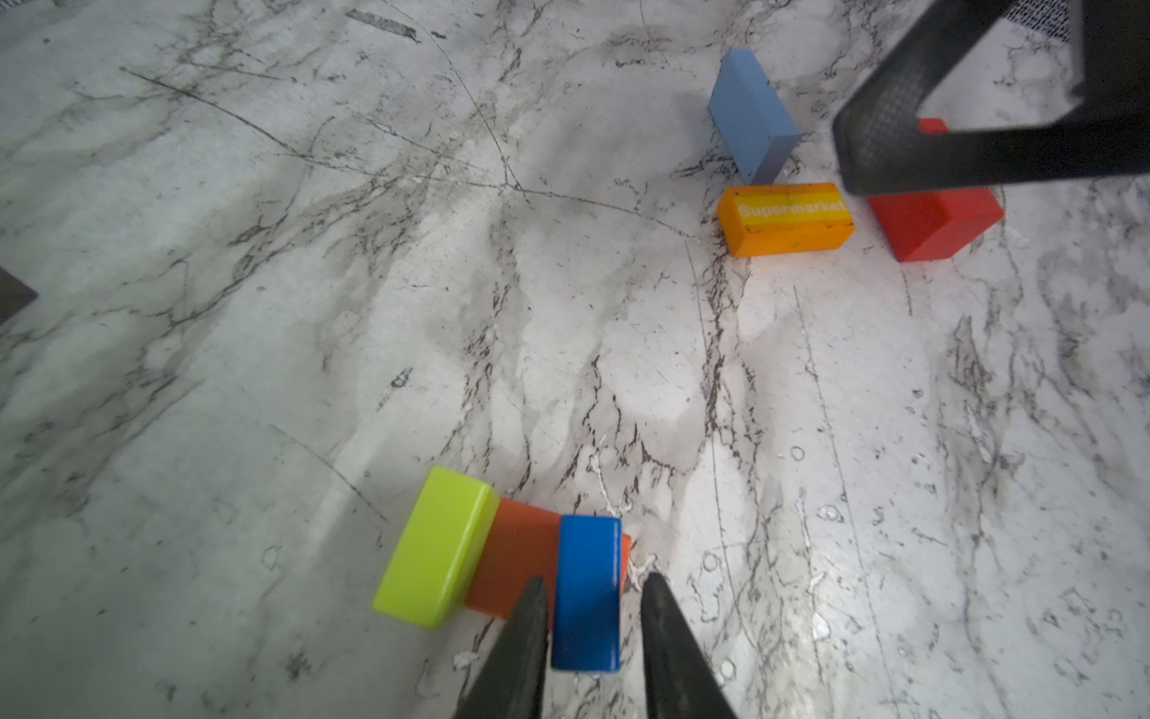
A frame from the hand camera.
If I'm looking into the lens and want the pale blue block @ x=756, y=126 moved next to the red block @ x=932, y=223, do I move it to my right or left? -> left
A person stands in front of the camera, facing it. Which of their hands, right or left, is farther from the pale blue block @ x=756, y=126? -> right
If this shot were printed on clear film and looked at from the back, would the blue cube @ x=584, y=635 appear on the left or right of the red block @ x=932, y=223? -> right
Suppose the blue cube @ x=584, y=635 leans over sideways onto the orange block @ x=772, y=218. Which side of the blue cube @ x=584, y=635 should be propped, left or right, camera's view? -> right
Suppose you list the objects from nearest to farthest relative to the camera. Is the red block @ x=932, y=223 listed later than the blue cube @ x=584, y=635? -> yes
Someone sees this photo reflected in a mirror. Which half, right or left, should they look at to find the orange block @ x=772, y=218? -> left
